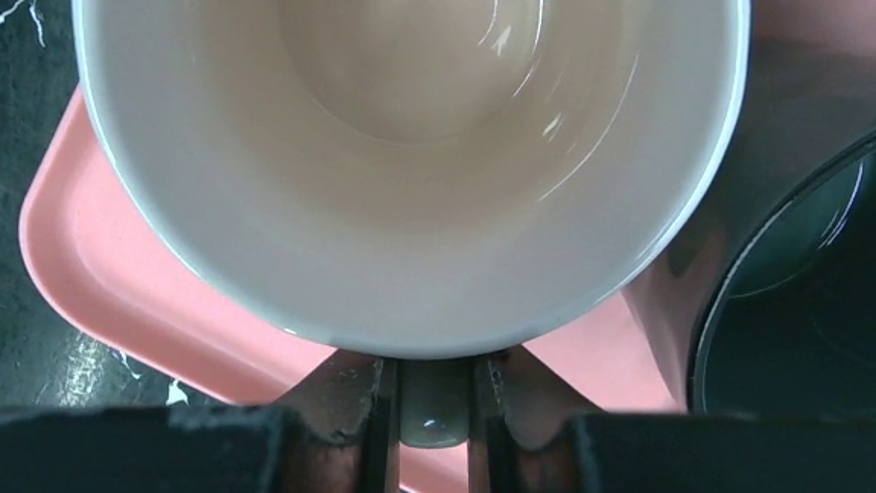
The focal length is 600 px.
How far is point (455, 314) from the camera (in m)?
0.092
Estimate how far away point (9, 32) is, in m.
0.159
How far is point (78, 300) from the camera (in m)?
0.184
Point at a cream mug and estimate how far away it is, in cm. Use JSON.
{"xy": [415, 99], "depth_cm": 15.4}
